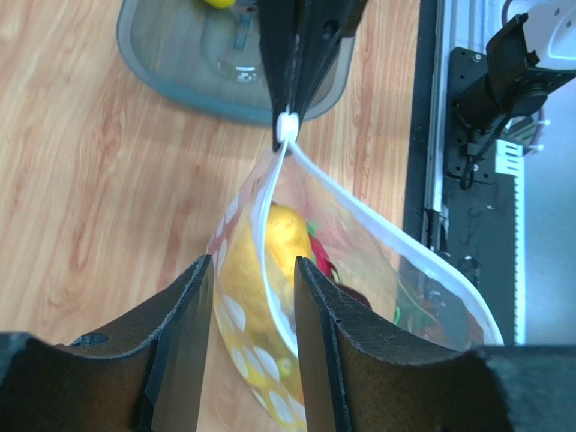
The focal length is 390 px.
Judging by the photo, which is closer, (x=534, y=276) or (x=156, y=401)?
(x=156, y=401)

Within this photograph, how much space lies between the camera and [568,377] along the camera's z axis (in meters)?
0.033

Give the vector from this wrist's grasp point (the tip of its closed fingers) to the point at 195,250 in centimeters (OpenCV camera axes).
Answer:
(-9.0, 1.8, 28.0)

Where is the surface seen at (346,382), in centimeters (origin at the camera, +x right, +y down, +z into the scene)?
(1.0, 3.0, 7.1)

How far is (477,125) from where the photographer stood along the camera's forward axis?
1.738ft

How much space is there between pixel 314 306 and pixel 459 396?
0.065m

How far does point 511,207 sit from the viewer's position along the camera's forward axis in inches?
21.11

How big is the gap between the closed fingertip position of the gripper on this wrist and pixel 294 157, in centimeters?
10.2

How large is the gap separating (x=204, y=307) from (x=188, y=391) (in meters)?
0.028

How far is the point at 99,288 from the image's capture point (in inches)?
15.49

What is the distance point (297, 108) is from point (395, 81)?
374mm

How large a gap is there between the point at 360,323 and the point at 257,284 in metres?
0.140

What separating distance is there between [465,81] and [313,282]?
1.794ft

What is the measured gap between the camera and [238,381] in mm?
406

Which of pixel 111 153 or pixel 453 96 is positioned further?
pixel 453 96

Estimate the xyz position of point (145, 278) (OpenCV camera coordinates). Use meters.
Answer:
(-0.154, 0.068, 0.408)

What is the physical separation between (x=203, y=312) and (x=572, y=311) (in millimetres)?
567

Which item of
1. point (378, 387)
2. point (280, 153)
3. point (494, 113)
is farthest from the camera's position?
point (494, 113)

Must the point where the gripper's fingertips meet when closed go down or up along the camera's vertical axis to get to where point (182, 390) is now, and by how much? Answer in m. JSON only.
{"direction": "down", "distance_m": 0.019}

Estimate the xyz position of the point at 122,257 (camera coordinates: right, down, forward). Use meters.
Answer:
(-0.180, 0.045, 0.407)

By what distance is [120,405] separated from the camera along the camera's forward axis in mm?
52

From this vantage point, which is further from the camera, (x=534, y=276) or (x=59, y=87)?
(x=534, y=276)

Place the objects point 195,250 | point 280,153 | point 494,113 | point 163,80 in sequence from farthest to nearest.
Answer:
point 494,113, point 195,250, point 163,80, point 280,153

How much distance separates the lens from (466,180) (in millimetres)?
524

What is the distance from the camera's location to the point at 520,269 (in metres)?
0.518

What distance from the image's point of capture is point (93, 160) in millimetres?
424

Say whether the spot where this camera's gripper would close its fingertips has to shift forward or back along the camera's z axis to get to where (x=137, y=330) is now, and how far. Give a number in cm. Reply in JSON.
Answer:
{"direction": "back", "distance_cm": 7.0}
